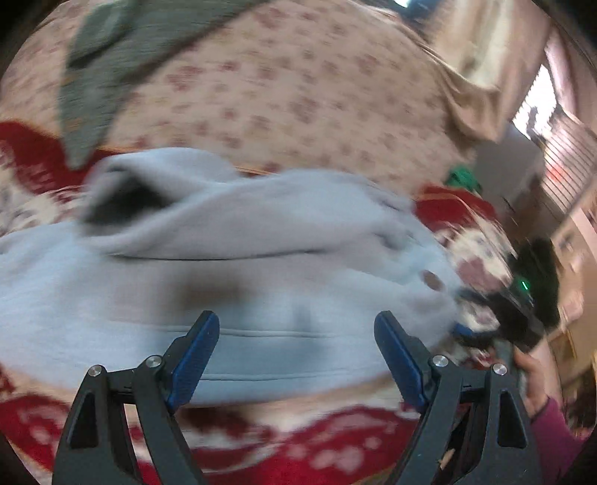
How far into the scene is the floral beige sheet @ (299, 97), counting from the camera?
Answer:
40 cm
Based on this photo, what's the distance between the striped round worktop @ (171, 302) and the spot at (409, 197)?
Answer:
I don't see any striped round worktop in this image.
